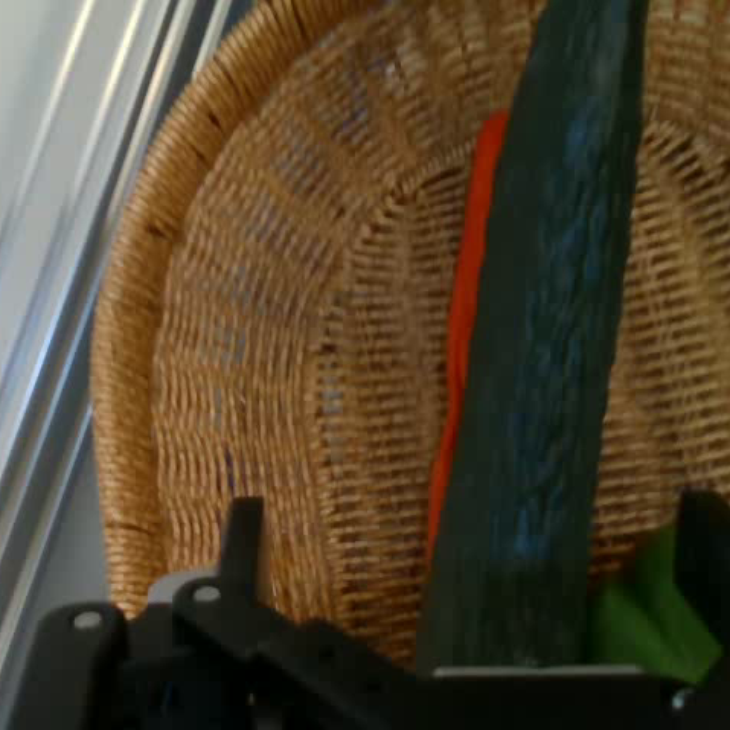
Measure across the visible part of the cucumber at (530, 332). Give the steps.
Physical size ≈ 3.4 cm
Edges: (476, 324), (615, 346)
Apparent size = √((615 - 476)² + (346 - 324)²) = 141 px
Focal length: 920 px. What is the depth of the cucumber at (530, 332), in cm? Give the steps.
Distance = focal length · physical size / apparent size = 920 · 3.4 / 141 = 22.2 cm
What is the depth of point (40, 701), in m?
0.106
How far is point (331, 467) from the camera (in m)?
0.330
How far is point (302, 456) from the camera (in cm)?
33.2
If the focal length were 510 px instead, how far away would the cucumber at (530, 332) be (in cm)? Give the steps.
Distance = focal length · physical size / apparent size = 510 · 3.4 / 141 = 12.3 cm
